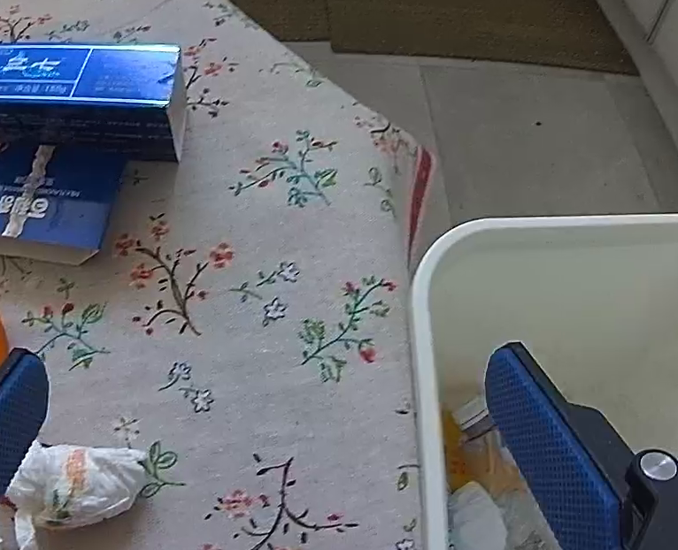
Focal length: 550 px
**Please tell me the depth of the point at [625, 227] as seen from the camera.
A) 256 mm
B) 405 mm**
A

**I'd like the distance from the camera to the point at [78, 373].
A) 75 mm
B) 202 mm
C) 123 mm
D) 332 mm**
B

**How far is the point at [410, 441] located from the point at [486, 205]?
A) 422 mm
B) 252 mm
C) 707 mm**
A

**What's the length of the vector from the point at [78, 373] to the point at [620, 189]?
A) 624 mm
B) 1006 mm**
A

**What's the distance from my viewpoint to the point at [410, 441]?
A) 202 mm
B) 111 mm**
A

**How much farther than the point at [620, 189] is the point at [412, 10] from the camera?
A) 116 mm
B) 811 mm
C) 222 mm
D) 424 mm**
A

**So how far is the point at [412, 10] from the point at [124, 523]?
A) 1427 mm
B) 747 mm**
B

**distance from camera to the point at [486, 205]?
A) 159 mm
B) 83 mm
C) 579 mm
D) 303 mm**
C

